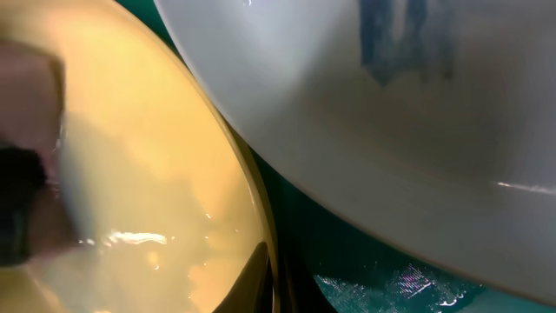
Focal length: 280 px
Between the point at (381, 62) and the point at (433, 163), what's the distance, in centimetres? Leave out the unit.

2.8

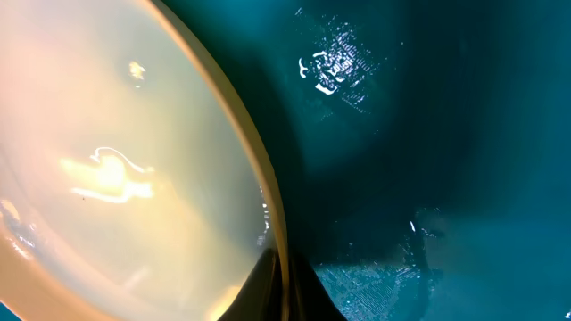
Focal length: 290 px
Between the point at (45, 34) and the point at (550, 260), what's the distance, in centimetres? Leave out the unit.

15.8

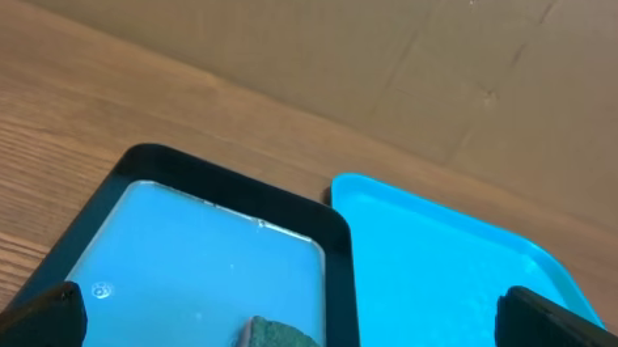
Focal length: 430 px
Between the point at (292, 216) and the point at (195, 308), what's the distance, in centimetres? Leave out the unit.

11.8

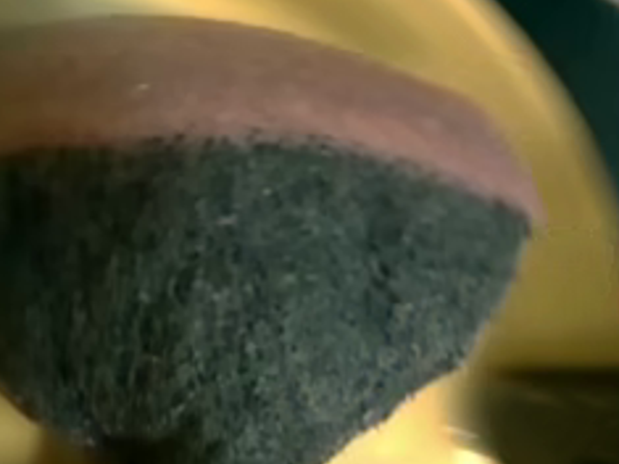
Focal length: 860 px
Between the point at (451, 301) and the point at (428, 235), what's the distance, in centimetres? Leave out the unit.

0.8

